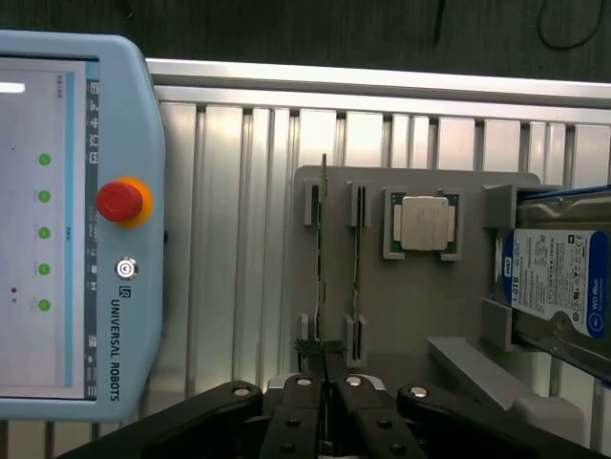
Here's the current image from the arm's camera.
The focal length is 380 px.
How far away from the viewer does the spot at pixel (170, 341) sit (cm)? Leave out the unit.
32.1
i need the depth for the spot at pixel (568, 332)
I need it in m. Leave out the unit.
0.225
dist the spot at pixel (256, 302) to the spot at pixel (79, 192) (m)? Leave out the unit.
0.162
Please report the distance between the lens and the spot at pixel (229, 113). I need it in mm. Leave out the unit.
319
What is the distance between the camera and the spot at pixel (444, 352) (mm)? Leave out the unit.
289
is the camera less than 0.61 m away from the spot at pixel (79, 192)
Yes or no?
yes
